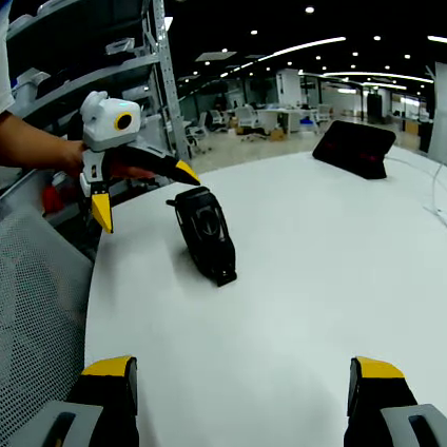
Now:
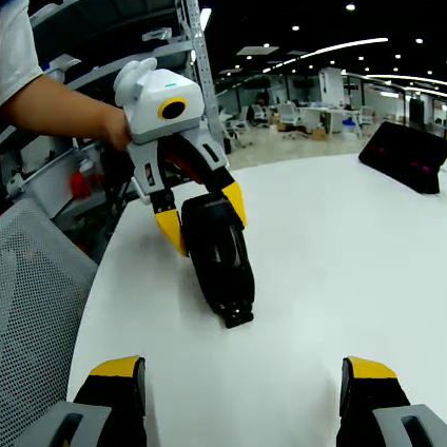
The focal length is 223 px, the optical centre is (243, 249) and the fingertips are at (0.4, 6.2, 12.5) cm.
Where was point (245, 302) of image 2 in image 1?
[230, 265]
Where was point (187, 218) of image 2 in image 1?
[181, 207]
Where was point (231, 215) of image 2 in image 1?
[215, 201]
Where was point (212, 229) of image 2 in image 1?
[202, 211]
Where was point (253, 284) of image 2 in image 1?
[234, 254]
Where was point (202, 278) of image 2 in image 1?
[196, 250]
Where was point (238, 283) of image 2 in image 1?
[224, 250]
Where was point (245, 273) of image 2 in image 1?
[228, 243]
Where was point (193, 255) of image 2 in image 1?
[185, 235]
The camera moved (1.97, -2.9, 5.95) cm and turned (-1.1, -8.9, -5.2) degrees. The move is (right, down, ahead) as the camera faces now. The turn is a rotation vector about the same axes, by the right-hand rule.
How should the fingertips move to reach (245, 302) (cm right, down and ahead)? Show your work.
In image 1: (230, 265)
Lens distortion: small
Without the rotation = (230, 265) rotated by (1.1, 8.9, 5.2) degrees = (263, 261)
Parallax in y = 261 - 302 = -41 px
Pixels from centre = 261 - 249 = 12 px
Depth = (focal length * move down - pixels from centre * move ahead) / parallax = (223 * (-2.9) - 12 * 5.95) / (-41) = (-646.7 - 71.4) / (-41) = -718.1 / (-41) = 17.5 cm
Right of the camera = (x - centre x) * depth / focal length = (245 - 243) * 17.5 / 223 = 0.2 cm
Down from the camera = (y - centre y) * depth / focal length = (302 - 249) * 17.5 / 223 = 4.2 cm
Offset = (right, down, depth) - fingertips = (0.2, 4.2, 17.5) - (0.4, 6.2, 12.5) = (-0.2, -2.0, 5.0) cm
Between the fingers? no
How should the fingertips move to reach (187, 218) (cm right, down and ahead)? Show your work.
In image 1: (181, 207)
Lens distortion: small
Without the rotation = (181, 207) rotated by (1.1, 8.9, 5.2) degrees = (221, 200)
Parallax in x = 221 - 187 = 34 px
Pixels from centre = 221 - 243 = -22 px
Depth = (focal length * move right - pixels from centre * move ahead) / parallax = (223 * 1.97 - (-22) * 5.95) / 34 = (439.31 - (-130.9)) / 34 = 570.21 / 34 = 16.8 cm
Right of the camera ~ -4.4 cm
Down from the camera ~ -2.4 cm
Offset = (right, down, depth) - fingertips = (-4.4, -2.4, 16.8) - (0.4, 6.2, 12.5) = (-4.8, -8.6, 4.3) cm
Between the fingers? no
